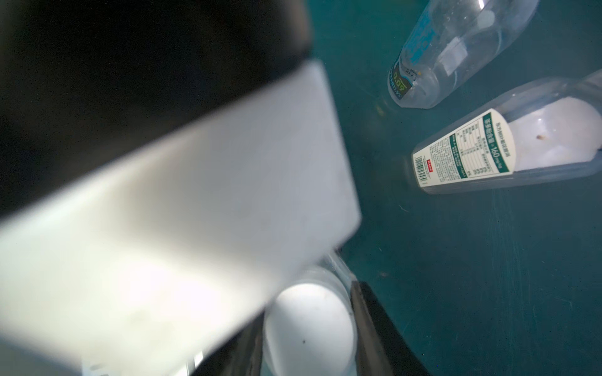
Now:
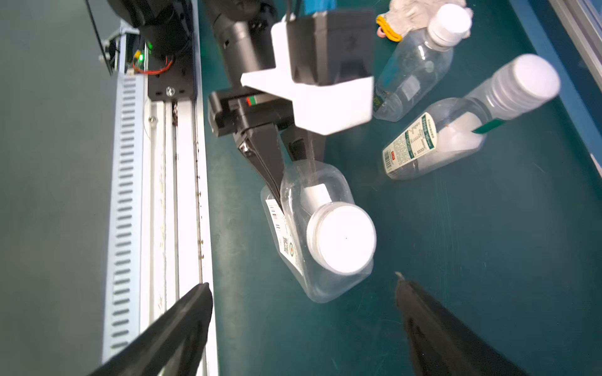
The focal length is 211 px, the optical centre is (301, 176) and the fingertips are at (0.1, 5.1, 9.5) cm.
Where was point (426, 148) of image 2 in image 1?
[492, 169]
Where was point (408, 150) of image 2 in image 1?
[457, 164]
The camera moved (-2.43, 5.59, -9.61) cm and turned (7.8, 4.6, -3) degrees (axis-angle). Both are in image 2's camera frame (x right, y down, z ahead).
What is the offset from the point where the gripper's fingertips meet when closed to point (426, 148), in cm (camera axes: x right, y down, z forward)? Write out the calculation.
Same point in image 1: (492, 169)
Lens distortion: small
Without the rotation = (492, 169) rotated by (-7.8, -4.6, 3) degrees = (464, 206)
Parallax in y = 206 - 148 = 58 px
Pixels from centre = 206 - 176 = 30 px
Depth = (focal length × move down - pixels from centre × move ahead) / parallax = (211 × 5.59 - 30 × (-9.61)) / 58 = (1179.49 - (-288.3)) / 58 = 1467.79 / 58 = 25.3 cm
Right of the camera ≈ 15.0 cm
Down from the camera ≈ -3.1 cm
Offset = (right, down, depth) - fingertips = (15.0, -3.1, 25.3) - (0.1, 5.1, 9.5) = (14.9, -8.2, 15.8) cm
If I closed now, would that point be between the fingertips? no
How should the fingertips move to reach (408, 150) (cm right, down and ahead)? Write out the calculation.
Same point in image 1: (457, 164)
Lens distortion: small
Without the rotation = (457, 164) rotated by (-7.8, -4.6, 3) degrees = (432, 200)
Parallax in y = 200 - 150 = 50 px
Pixels from centre = 200 - 176 = 24 px
Depth = (focal length × move down - pixels from centre × move ahead) / parallax = (211 × 5.59 - 24 × (-9.61)) / 50 = (1179.49 - (-230.64)) / 50 = 1410.13 / 50 = 28.2 cm
Right of the camera ≈ 14.3 cm
Down from the camera ≈ -3.2 cm
Offset = (right, down, depth) - fingertips = (14.3, -3.2, 28.2) - (0.1, 5.1, 9.5) = (14.2, -8.3, 18.7) cm
If I closed now, would that point be between the fingertips? no
